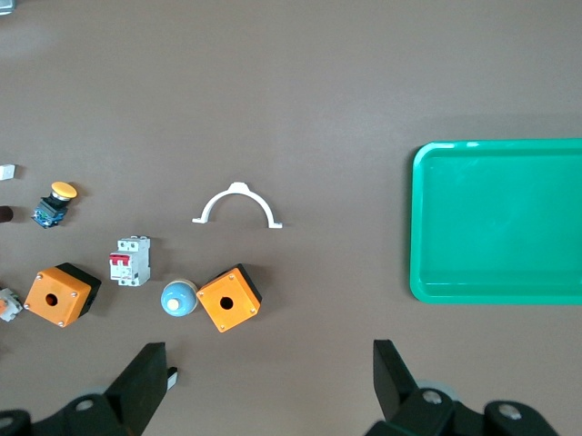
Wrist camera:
[request] The breaker at (x=130, y=261) width?
a) 9.0 cm
b) 6.4 cm
[reply] b) 6.4 cm
[request] What is the Euclidean distance between the breaker at (x=130, y=261) and the orange box at (x=231, y=299)?
a) 17.3 cm
b) 10.1 cm
c) 29.6 cm
[reply] a) 17.3 cm
[request] what depth is the orange box at (x=231, y=299) at
a) 56.5 cm
b) 27.9 cm
c) 13.8 cm
[reply] a) 56.5 cm
